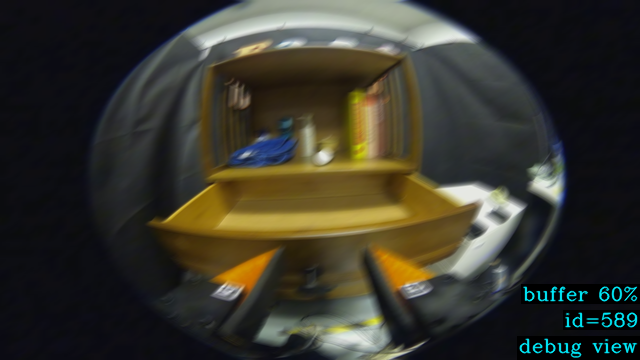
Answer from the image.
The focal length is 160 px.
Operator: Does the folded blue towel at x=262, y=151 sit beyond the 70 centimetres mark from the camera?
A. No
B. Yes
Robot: A
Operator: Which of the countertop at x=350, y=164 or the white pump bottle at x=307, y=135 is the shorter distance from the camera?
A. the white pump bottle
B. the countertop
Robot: B
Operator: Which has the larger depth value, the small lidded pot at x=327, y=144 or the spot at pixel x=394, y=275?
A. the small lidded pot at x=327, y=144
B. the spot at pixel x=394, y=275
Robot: A
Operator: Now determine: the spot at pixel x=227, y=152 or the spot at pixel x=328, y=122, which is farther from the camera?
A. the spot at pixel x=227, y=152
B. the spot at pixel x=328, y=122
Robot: B
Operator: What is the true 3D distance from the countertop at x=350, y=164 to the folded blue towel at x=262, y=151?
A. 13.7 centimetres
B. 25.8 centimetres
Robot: B
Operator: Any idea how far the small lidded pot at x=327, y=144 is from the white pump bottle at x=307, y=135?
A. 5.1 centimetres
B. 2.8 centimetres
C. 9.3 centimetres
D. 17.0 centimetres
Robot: C
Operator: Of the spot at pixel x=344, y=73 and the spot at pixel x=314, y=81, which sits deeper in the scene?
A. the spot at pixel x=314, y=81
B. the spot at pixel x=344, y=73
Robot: A
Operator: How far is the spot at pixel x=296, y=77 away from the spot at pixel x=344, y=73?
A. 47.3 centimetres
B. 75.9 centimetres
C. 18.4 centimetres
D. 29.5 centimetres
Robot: C
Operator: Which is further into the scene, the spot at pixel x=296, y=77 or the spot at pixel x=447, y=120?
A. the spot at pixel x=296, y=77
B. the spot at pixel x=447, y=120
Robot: B
